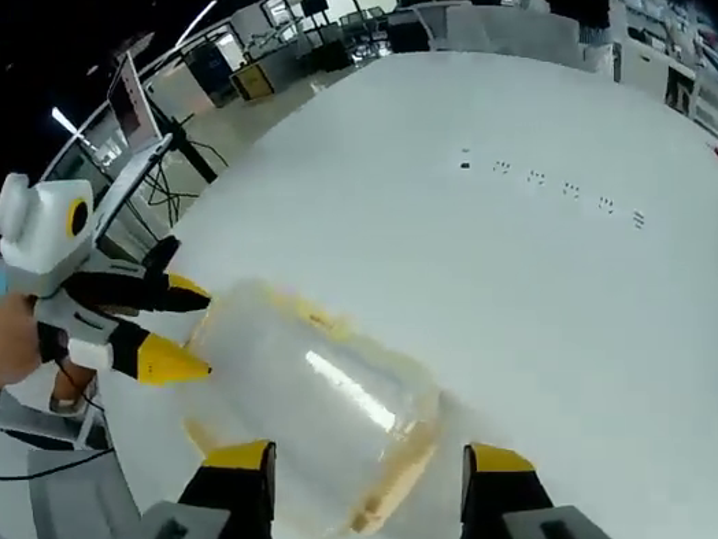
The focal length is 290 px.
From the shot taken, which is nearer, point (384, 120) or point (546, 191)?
point (546, 191)

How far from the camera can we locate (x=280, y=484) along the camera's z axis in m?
0.177

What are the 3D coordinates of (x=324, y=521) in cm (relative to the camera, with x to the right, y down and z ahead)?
(-2.7, 18.2, 15.0)

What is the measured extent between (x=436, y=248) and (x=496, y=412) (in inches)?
5.89

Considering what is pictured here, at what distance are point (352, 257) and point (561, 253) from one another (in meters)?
0.198

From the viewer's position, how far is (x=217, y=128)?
3318mm

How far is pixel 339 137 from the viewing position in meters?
0.454

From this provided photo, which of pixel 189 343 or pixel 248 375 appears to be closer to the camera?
pixel 248 375

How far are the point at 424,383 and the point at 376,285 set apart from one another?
0.097 metres

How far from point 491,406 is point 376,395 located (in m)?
0.085

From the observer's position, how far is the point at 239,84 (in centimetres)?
353.4

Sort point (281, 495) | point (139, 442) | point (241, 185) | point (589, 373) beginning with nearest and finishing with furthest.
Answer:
point (589, 373) < point (281, 495) < point (139, 442) < point (241, 185)

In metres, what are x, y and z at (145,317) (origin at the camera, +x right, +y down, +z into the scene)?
(-0.353, 0.067, 0.379)

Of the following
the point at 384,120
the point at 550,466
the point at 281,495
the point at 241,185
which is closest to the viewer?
the point at 550,466

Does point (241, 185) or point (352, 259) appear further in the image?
point (241, 185)

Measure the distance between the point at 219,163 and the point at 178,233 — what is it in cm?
233.2

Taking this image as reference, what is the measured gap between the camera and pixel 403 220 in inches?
11.43

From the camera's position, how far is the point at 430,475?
0.499 feet

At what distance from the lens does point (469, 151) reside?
32.5 centimetres

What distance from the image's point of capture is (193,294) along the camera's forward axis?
214 mm

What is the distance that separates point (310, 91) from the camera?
3.061 m

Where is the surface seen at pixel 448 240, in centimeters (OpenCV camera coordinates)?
(8.2, -2.8, 25.7)

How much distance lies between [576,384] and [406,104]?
1.621 ft
